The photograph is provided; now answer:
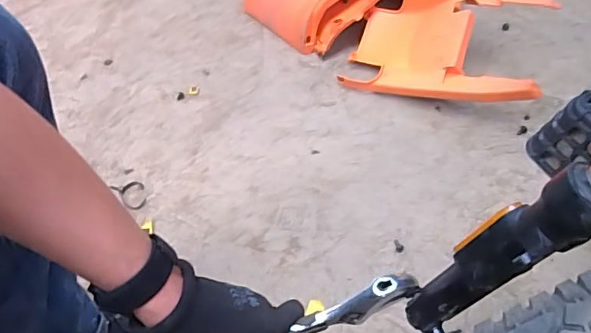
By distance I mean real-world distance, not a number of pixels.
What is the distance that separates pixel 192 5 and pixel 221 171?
0.553 meters

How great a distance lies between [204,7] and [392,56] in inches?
19.81

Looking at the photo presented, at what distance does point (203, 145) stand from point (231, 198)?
140mm

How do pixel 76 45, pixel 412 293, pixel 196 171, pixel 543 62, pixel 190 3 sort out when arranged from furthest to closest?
pixel 190 3 > pixel 76 45 > pixel 543 62 > pixel 196 171 > pixel 412 293

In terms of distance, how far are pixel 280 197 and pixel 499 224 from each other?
0.485m

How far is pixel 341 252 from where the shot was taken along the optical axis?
0.712m

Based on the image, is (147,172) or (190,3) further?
(190,3)

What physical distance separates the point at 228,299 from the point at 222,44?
76.4 centimetres

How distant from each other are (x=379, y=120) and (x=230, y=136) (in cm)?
27.5

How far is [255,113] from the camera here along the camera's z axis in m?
0.925

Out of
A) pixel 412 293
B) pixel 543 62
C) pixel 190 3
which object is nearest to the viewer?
pixel 412 293

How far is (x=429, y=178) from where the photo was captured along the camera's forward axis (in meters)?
0.795

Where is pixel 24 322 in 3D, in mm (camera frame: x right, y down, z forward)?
(-248, 143, 467)

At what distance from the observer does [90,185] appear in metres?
0.324

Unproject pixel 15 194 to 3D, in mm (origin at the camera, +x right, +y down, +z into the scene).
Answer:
(-158, 16, 290)

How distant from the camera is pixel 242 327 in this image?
0.385 m

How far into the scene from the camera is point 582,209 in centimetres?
27.8

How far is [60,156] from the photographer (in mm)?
310

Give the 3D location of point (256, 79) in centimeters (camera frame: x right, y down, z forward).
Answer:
(-7.9, -17.7, 99.8)

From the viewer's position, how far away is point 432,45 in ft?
2.949

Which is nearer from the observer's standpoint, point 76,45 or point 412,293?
point 412,293

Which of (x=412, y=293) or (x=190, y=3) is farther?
(x=190, y=3)

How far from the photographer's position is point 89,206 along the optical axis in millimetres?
319
